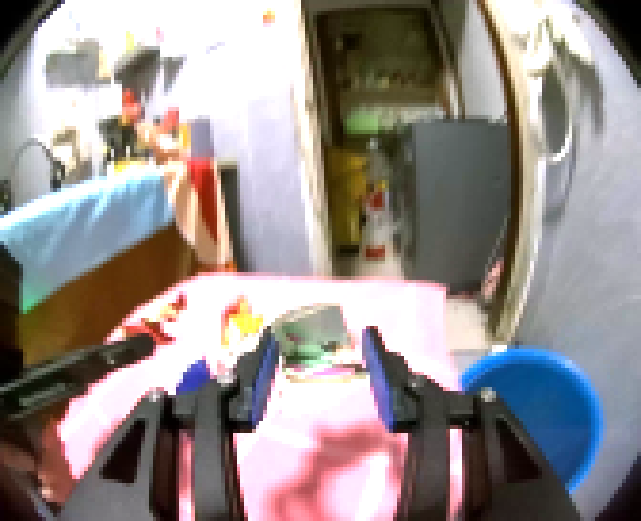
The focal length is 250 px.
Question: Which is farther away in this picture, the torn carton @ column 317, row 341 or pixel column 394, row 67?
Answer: pixel column 394, row 67

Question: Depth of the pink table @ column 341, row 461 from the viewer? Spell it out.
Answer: fourteen centimetres

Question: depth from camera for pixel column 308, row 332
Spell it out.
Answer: thirteen centimetres

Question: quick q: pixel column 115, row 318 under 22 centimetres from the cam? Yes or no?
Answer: no

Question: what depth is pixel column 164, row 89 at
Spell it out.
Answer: sixty-one centimetres

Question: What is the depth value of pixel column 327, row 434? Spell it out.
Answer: sixteen centimetres

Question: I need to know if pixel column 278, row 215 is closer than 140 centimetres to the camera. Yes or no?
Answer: yes

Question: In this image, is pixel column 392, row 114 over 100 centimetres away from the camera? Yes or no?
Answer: yes

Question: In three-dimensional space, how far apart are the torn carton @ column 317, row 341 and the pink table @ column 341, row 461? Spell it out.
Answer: eleven centimetres

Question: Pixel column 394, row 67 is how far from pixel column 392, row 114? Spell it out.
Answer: forty-three centimetres

